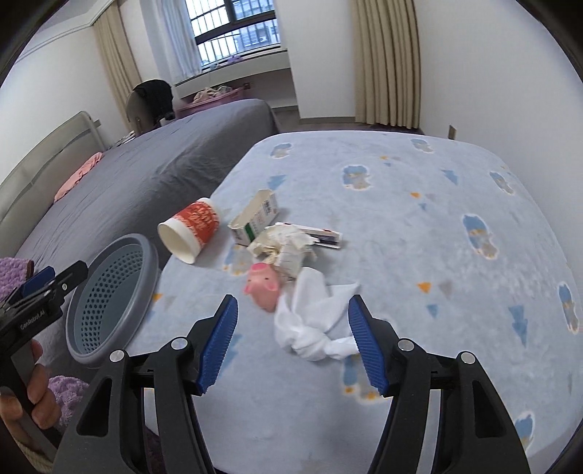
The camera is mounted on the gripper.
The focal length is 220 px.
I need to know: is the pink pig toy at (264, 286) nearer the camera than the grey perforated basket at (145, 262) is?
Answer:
Yes
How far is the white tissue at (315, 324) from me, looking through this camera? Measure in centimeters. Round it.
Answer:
Depth: 20 centimeters.
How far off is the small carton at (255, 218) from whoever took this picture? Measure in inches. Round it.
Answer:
Roughly 11 inches from the viewpoint.
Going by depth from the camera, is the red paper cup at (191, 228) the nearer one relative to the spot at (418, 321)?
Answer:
No
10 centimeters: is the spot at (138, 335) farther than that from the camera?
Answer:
Yes
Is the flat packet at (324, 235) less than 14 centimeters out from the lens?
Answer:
No
